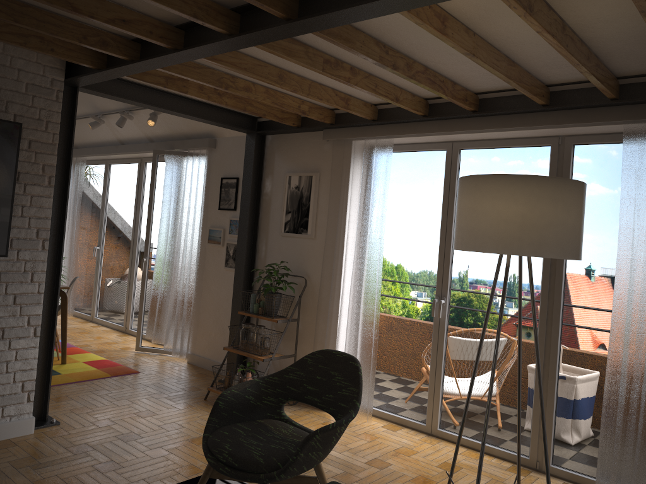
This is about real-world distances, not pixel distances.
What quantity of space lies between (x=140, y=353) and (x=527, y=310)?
4.17m

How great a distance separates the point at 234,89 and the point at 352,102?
883mm

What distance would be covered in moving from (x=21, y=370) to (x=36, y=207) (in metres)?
1.06

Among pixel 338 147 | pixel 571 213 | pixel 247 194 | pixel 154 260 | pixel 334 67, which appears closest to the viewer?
pixel 571 213

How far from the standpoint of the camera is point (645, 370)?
3145 millimetres

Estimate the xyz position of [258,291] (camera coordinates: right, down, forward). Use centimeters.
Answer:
(-55, 62, 476)

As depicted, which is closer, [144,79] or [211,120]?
[144,79]

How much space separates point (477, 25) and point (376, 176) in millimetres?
1901

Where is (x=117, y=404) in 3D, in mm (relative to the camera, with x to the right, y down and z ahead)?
(-1613, 1458, 4377)

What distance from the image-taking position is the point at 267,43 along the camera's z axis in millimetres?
2679

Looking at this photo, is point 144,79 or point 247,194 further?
point 247,194

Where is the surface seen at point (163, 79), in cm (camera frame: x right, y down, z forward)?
(-110, -95, 385)

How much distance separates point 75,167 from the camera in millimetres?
7752

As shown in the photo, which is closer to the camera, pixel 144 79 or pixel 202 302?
pixel 144 79

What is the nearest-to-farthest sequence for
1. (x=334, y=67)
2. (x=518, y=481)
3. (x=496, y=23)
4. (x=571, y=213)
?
(x=571, y=213)
(x=518, y=481)
(x=496, y=23)
(x=334, y=67)

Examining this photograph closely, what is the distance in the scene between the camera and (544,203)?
6.22 feet

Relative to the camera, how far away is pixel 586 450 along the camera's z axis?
355 cm

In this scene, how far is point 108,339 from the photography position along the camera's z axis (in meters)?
6.67

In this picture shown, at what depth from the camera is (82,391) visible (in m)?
4.62

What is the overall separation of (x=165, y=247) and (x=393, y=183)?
2804mm

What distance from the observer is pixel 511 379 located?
3.89 m

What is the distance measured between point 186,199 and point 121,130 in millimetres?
1491

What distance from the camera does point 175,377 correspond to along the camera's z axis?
5.28 metres
